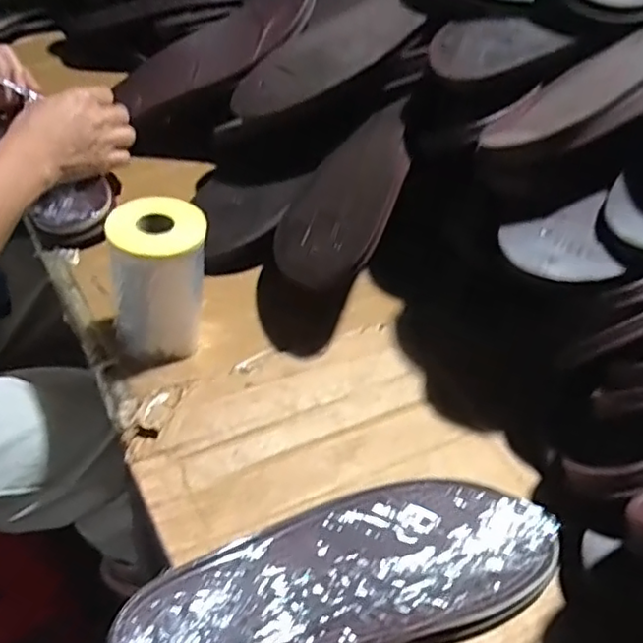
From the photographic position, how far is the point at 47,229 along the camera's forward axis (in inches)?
22.49

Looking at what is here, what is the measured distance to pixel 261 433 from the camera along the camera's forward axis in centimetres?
45.3

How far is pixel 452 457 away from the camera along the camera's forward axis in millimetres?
476

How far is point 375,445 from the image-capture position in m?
0.469

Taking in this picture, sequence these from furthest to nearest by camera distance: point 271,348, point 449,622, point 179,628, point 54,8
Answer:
point 54,8 → point 271,348 → point 449,622 → point 179,628

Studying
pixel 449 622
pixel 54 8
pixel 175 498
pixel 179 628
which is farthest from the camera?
pixel 54 8

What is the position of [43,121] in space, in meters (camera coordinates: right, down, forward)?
(-0.241, -0.172, 0.546)

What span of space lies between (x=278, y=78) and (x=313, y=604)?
0.455 m

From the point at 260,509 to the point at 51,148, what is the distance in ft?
1.202

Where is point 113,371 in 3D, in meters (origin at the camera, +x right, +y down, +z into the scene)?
(-0.160, 0.038, 0.474)

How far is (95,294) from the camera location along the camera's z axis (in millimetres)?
534

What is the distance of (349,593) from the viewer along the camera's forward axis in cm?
35.1

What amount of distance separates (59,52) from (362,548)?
870 mm

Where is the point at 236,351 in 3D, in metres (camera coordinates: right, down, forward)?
(-0.068, 0.024, 0.498)

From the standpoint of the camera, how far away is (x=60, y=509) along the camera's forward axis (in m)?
0.624

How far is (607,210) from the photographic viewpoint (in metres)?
0.449

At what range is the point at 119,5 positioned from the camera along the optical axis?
0.934m

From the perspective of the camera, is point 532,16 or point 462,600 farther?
point 532,16

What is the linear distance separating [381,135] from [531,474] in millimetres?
302

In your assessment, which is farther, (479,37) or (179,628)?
(479,37)

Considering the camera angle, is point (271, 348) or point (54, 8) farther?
point (54, 8)

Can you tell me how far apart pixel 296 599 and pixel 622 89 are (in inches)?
14.73

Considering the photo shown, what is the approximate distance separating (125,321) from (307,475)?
6.91 inches
